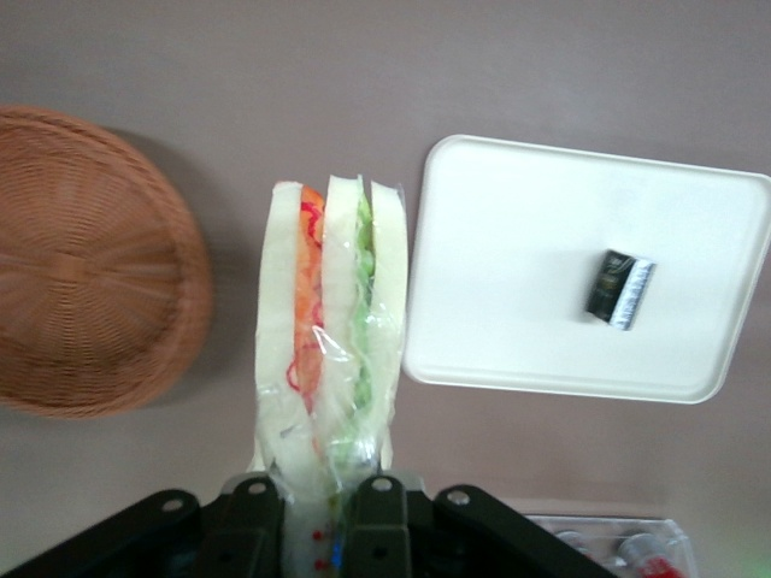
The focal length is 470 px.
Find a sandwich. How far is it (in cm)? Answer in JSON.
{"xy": [327, 343], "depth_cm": 12.0}
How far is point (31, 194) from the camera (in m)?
0.447
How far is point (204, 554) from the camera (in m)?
0.085
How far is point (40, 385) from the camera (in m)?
0.478
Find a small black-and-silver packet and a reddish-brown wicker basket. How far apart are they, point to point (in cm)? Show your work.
Small black-and-silver packet: pixel (621, 290), depth ≈ 46.2 cm
Reddish-brown wicker basket: pixel (83, 258), depth ≈ 46.9 cm
Offset in the image plane ≈ 54.0 cm
Depth offset = 46.9 - 46.2 = 0.7 cm
Total distance = √(offset in the image plane² + depth offset²) = √(54.0² + 0.7²) = 54.0 cm
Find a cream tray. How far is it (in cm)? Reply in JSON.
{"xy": [568, 282], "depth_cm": 51.0}
